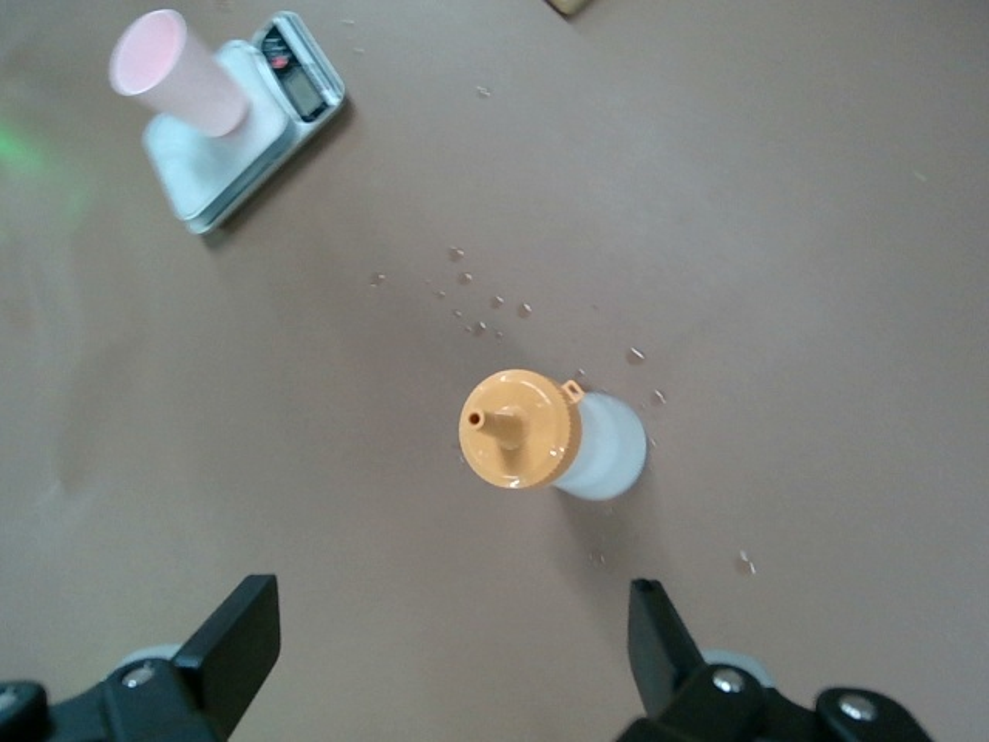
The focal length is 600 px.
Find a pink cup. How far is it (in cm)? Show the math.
Position in the image: (178, 68)
Opposite edges: (147, 106), (211, 53)
Size in the image = √((211 - 147)² + (106 - 53)²) = 83 px
Actual size ≈ 7.1 cm
Depth = focal length × actual size / size in the image = 600 × 7.1 / 83 = 51.3 cm
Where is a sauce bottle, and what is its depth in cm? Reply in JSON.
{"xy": [603, 450], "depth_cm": 31.1}
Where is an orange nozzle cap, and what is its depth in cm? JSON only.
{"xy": [519, 427], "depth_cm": 25.6}
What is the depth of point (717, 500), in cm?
37.3
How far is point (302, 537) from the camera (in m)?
0.488
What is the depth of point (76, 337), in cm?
65.0
